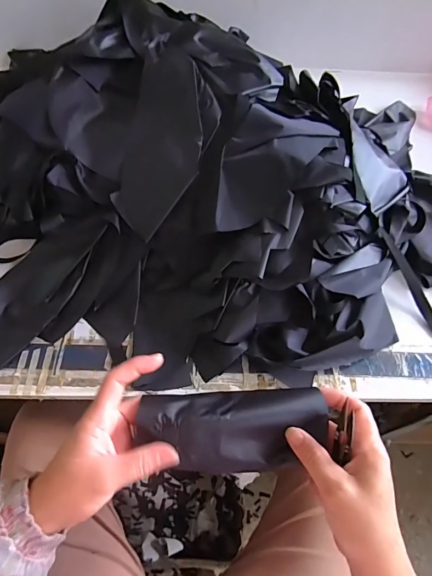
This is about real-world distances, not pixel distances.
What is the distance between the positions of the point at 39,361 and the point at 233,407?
0.325 m

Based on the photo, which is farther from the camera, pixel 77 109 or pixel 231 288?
pixel 77 109

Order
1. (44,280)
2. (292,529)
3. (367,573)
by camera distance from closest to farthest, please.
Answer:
(367,573), (292,529), (44,280)

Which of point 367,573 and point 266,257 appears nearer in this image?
point 367,573

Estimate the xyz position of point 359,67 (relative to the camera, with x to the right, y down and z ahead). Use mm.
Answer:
(379, -584, 961)

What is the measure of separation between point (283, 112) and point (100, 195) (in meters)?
0.314

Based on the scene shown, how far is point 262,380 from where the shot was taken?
51.9cm

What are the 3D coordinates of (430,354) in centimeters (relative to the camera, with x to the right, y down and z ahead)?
(32.3, 10.0, 54.8)

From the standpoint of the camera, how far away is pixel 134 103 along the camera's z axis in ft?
1.991

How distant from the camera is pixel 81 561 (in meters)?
0.478

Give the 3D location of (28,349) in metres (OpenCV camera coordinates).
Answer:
(-0.269, 0.089, 0.523)

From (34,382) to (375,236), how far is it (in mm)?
563

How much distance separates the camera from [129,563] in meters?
0.512

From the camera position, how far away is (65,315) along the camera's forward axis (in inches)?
21.62

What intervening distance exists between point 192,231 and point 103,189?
6.32 inches

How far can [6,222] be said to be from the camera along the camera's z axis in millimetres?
601

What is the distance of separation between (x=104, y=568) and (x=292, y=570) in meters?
0.249

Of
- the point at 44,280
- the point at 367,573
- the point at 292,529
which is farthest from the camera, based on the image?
the point at 44,280

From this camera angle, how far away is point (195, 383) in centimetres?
51.5

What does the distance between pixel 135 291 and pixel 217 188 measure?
0.652 ft

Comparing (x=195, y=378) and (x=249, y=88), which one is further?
(x=249, y=88)

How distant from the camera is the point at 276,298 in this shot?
51.1cm

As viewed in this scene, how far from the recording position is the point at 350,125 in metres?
0.568
